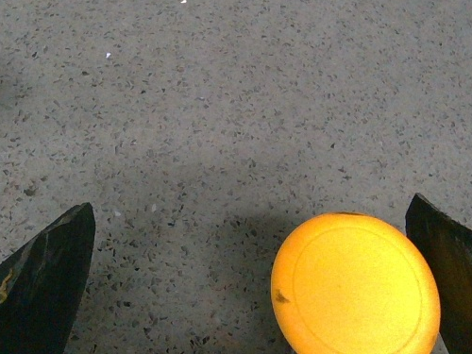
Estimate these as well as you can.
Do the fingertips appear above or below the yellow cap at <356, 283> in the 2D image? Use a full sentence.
In the 2D image, the fingertips are above the yellow cap at <356, 283>.
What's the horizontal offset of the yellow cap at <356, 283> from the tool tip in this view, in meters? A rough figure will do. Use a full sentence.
Compared with the fingertips, the yellow cap at <356, 283> sits off to the side by 0.02 meters to the right.
